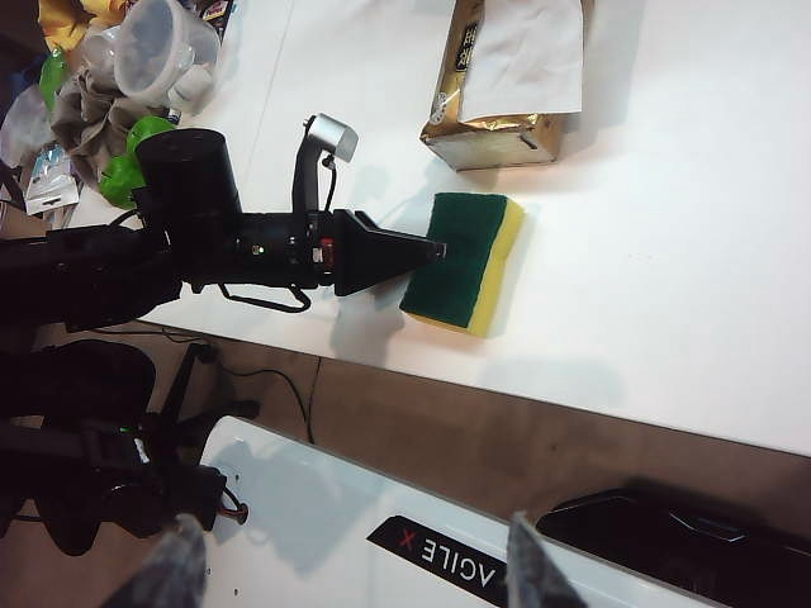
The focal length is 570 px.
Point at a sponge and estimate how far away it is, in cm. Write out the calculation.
Pixel: (468, 260)
Endpoints: (443, 325), (484, 194)
Size in the image = sqrt((484 - 443)^2 + (325 - 194)^2) = 137 px
Actual size: about 10.3 cm
Depth = focal length * actual size / size in the image = 570 * 10.3 / 137 = 42.9 cm
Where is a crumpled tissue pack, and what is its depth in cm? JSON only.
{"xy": [501, 89], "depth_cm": 41.0}
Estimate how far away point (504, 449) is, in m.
1.297
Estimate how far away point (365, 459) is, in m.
1.545
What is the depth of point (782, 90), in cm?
33.9
